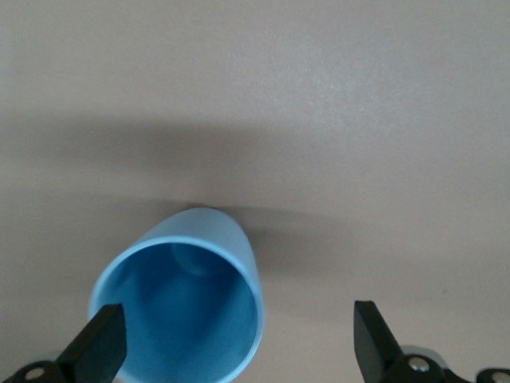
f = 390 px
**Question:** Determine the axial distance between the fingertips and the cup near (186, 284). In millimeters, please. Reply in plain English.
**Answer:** Depth-wise, along the approach, the cup near (186, 284) lies in front of the fingers by 94 mm.

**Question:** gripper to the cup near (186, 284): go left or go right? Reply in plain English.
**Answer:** To line up with the cup near (186, 284), the gripper must shift left.

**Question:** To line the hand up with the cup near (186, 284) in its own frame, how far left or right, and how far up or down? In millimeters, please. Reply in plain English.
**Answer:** To line the gripper up with the cup near (186, 284) in its own frame, it should move 42 mm to the left and 29 mm down.

